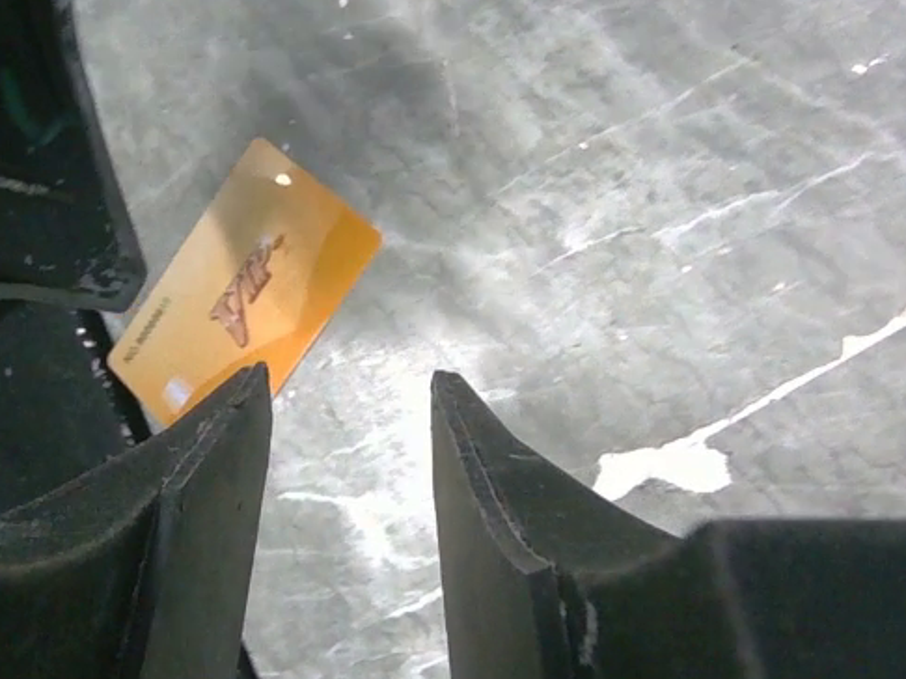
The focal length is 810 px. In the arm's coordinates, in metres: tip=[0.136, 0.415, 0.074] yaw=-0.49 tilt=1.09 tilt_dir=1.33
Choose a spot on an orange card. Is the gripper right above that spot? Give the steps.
Orange card: pixel (278, 250)
Going straight down, the gripper lands at: (463, 395)
Error right in the picture: about -0.055 m
Error up in the picture: about 0.041 m
Picture right, in the arm's axes = (cos(yaw), sin(yaw)) = (cos(-0.49), sin(-0.49)) = (0.882, -0.471)
Picture up, in the arm's axes = (-sin(yaw), cos(yaw)) = (0.471, 0.882)
Move = error right * picture right + error up * picture up = -0.055 * (0.882, -0.471) + 0.041 * (0.471, 0.882) = (-0.029, 0.062) m
Target = tip + move = (0.136, 0.415) + (-0.029, 0.062) = (0.107, 0.477) m
Length of the move = sqrt((-0.029)^2 + 0.062^2) = 0.068 m
Lined up (within 0.02 m)? 0.068 >= 0.02, so no
